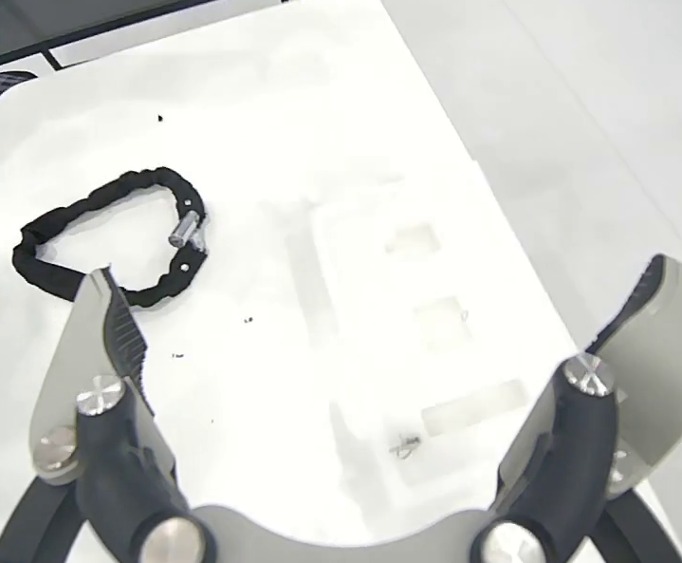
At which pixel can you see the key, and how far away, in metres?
(403, 445), 0.412 metres

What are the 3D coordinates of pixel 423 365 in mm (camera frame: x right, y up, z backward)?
(77, -80, -437)

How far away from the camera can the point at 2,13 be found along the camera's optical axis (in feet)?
3.458

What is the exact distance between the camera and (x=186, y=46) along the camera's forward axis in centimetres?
64.7

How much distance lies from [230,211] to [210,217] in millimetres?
25

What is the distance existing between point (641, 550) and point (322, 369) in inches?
15.84

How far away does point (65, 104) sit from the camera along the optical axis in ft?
2.060

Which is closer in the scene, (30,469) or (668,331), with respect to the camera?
(668,331)

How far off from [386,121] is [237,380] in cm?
35.8

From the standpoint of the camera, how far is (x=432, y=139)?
0.551m

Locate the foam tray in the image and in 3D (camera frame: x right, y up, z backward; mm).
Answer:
(377, 293), at (35, -13, -464)

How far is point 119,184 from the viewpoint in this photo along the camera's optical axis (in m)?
0.543

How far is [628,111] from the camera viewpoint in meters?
1.278

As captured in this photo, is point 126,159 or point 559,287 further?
point 559,287

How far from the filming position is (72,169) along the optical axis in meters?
0.587

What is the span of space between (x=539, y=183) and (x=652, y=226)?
1.032ft

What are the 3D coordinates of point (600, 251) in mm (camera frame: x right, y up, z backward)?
(670, 75, -1127)

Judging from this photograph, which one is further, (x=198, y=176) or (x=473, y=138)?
(x=473, y=138)

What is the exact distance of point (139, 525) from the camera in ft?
0.224
